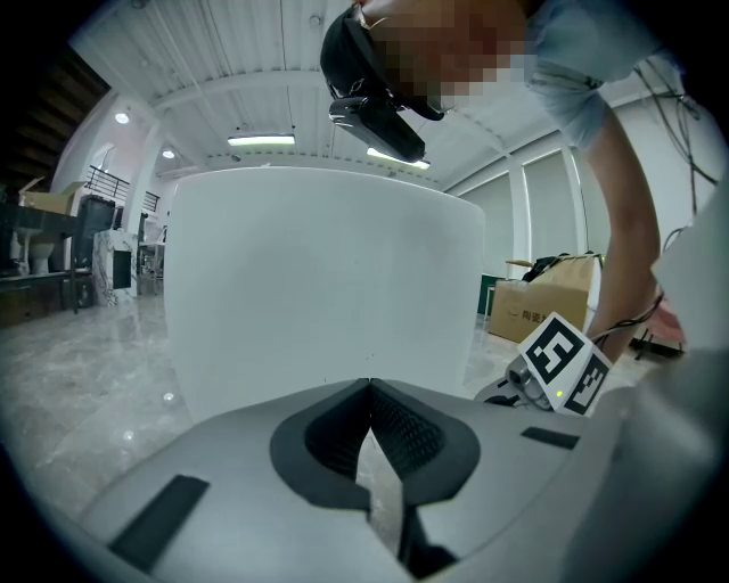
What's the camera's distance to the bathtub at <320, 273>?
27.6 centimeters, roughly.
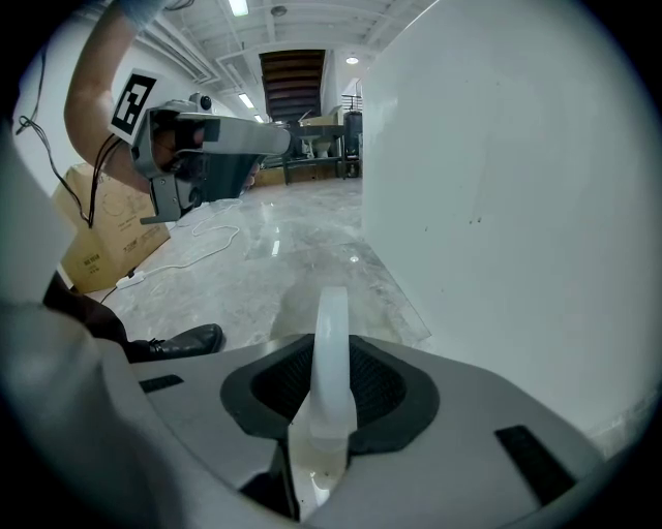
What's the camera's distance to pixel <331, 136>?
211.8 centimeters, roughly.
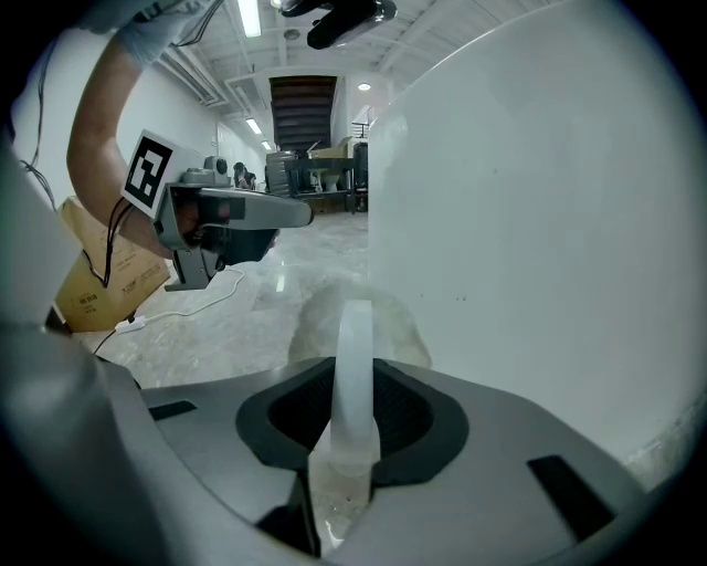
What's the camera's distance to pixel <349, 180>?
271.4 centimeters, roughly.
